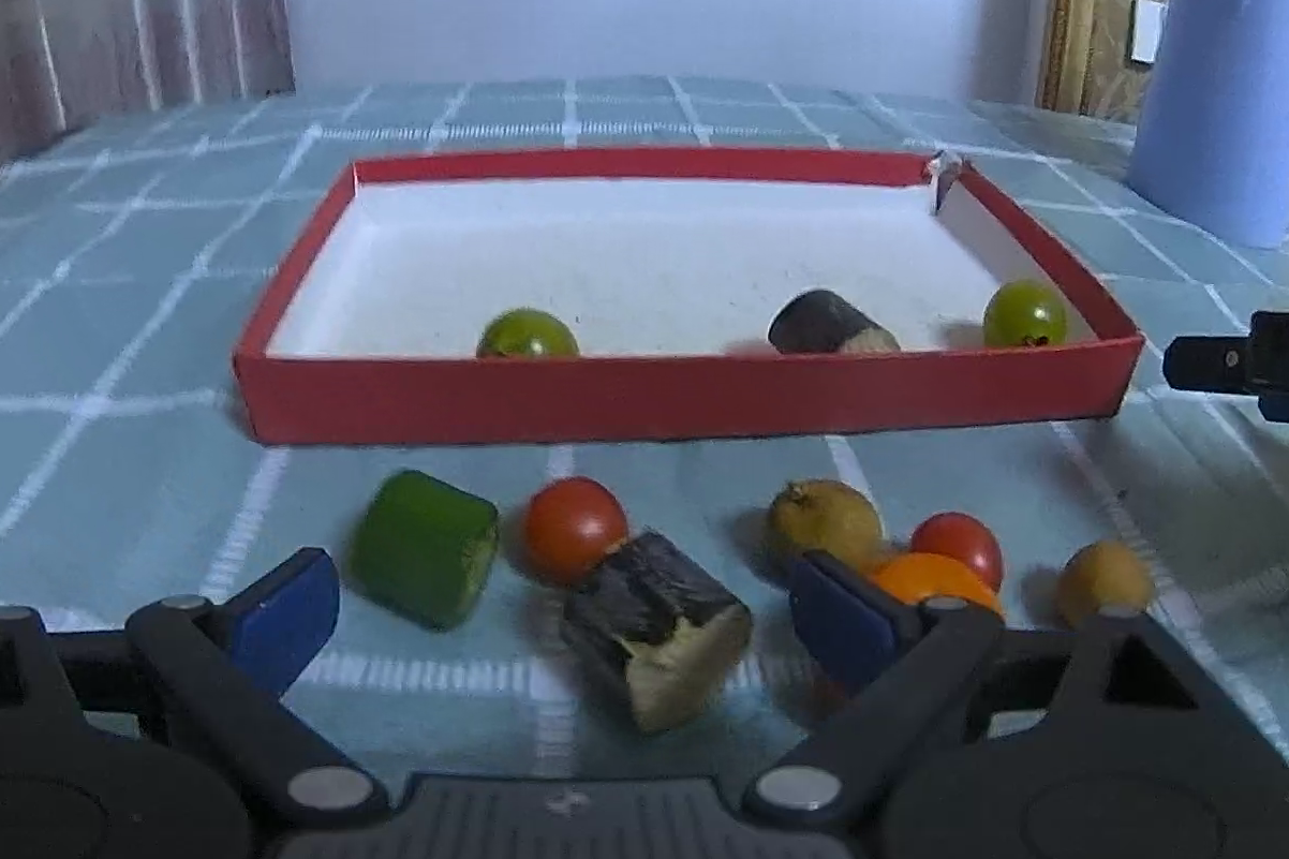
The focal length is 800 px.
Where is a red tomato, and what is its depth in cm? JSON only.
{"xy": [573, 521], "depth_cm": 19.3}
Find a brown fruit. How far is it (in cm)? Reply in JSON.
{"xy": [1102, 575], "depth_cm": 16.7}
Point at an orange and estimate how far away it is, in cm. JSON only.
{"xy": [942, 575], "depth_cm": 15.8}
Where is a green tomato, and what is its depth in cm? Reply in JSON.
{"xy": [1025, 313], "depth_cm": 26.4}
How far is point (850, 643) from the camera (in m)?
0.12
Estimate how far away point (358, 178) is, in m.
0.39
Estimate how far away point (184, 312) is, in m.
0.32
